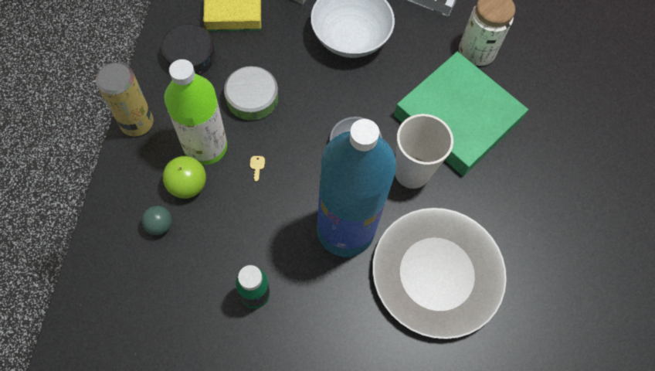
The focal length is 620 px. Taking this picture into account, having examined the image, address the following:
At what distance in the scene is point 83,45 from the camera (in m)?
1.909

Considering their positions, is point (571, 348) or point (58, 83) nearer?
point (571, 348)

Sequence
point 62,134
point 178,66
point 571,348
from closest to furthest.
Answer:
point 178,66
point 571,348
point 62,134

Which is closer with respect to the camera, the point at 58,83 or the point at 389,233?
the point at 389,233

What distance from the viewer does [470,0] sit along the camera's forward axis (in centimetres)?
112.3

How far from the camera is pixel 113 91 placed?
2.855 feet

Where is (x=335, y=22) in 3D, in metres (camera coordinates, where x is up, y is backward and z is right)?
(0.283, -1.086, 0.014)

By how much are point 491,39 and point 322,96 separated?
0.935ft

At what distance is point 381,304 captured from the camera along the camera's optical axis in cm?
90.0

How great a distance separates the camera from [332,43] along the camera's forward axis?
1.069m

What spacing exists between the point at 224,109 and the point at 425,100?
12.77 inches

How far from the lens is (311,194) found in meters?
0.964

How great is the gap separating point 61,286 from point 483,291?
1.991 feet

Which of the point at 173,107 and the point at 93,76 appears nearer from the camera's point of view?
the point at 173,107

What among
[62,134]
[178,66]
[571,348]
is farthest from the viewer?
[62,134]

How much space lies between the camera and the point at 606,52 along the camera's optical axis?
1089 mm

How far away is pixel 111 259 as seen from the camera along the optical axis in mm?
912

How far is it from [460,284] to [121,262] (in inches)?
19.52

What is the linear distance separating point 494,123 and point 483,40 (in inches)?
5.34

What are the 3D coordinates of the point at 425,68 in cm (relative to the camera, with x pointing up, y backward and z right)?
(19.9, -106.3, 16.6)

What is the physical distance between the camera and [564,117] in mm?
1034

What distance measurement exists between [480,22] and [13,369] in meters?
1.352

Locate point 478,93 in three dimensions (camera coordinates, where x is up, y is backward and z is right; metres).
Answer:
(0.147, -1.002, 0.242)
